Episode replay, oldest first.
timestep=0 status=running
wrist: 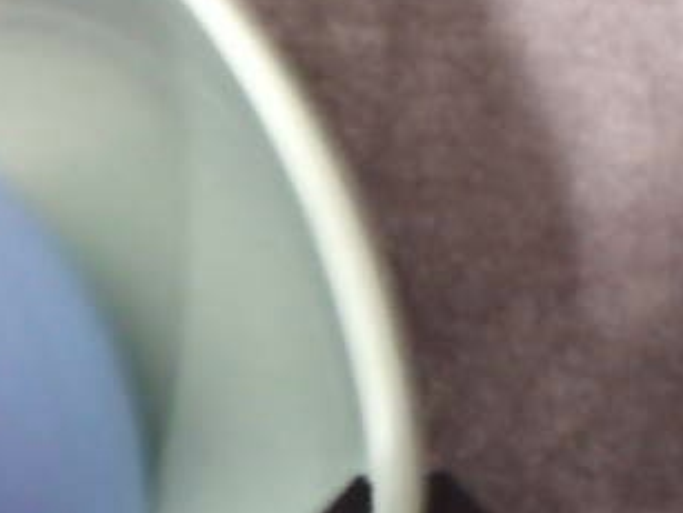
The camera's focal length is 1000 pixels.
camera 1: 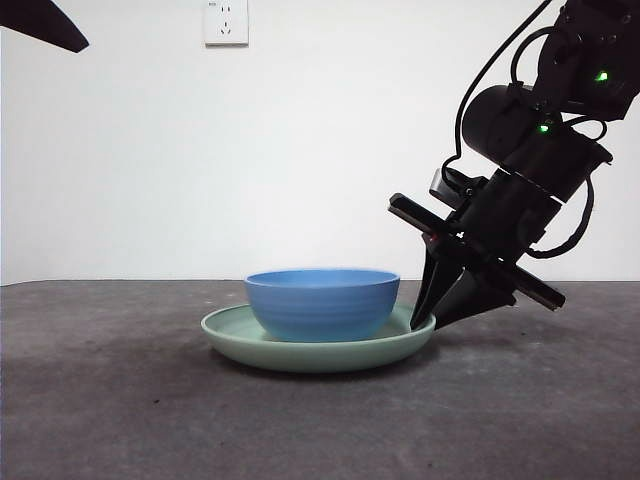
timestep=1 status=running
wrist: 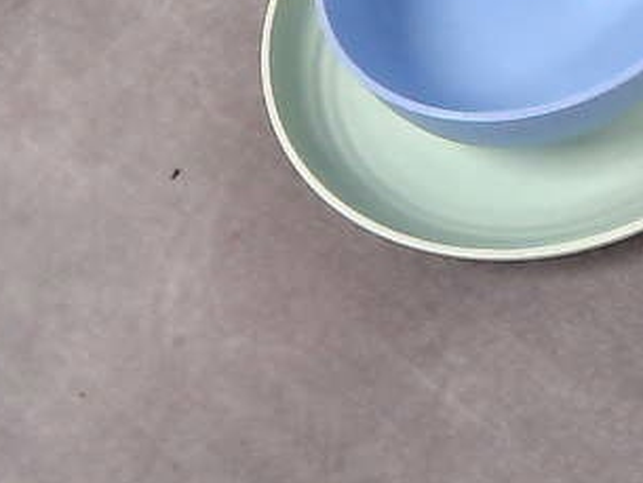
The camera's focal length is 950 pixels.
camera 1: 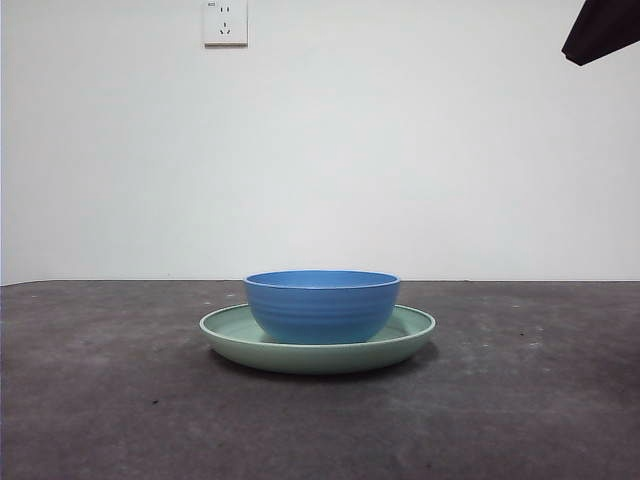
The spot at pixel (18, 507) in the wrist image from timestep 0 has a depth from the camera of 10.7 cm.
